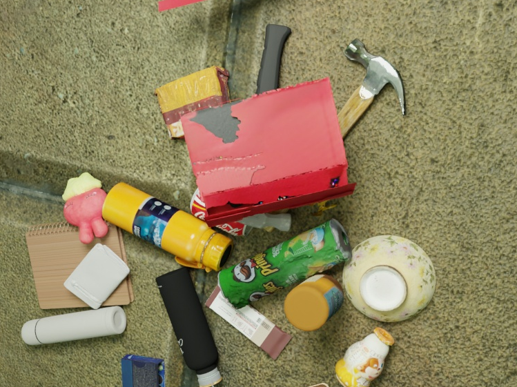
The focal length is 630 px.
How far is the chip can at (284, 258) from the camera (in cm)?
103.9
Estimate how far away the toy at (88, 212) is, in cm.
117.0
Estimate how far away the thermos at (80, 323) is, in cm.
123.5
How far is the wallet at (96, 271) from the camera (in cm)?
118.3
